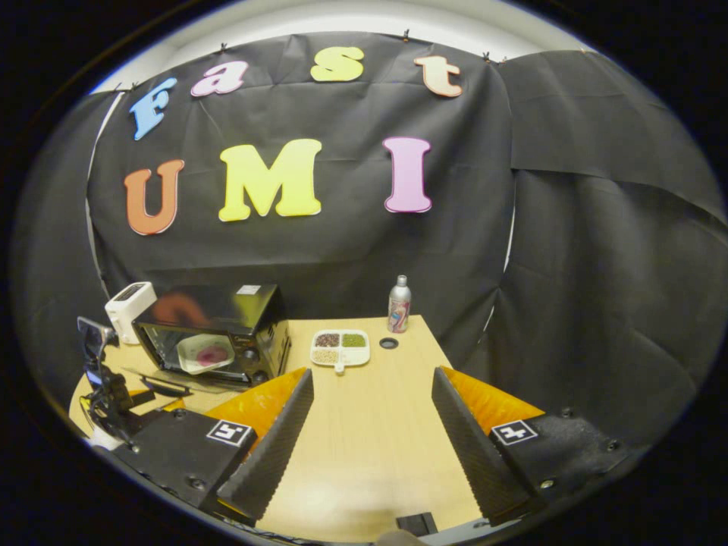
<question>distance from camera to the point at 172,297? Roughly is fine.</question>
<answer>50 centimetres</answer>
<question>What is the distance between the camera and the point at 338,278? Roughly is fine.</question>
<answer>84 centimetres</answer>
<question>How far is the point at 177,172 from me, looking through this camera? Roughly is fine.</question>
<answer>58 centimetres</answer>
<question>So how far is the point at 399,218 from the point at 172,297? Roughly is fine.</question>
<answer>76 centimetres</answer>
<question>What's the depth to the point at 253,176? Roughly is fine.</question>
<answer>69 centimetres</answer>
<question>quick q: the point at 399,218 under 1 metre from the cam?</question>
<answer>yes</answer>
